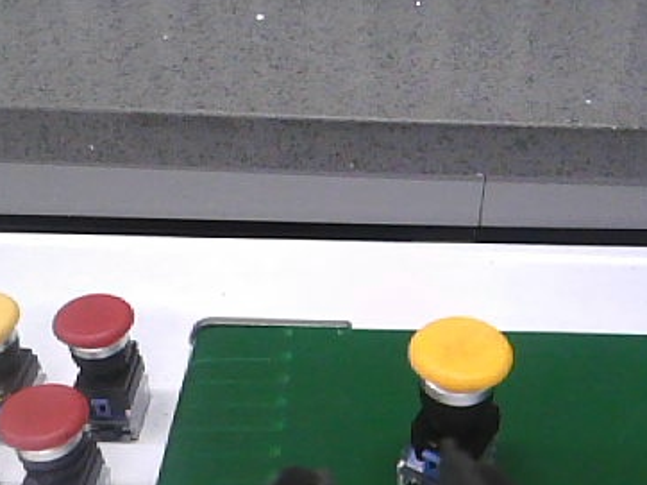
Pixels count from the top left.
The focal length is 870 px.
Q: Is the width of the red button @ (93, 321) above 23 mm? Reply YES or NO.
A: YES
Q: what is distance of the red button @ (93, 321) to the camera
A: approx. 433 mm
